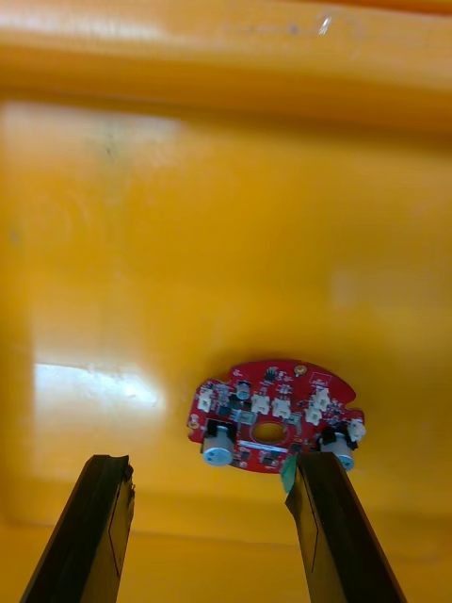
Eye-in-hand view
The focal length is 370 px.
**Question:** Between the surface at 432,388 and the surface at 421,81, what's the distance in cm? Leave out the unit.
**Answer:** 16.4

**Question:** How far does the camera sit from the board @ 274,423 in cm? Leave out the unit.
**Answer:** 20.2

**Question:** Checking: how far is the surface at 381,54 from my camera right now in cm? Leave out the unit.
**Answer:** 8.7

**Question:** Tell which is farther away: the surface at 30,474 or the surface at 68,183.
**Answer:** surface at 30,474

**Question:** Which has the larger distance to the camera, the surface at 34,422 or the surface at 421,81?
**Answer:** surface at 34,422

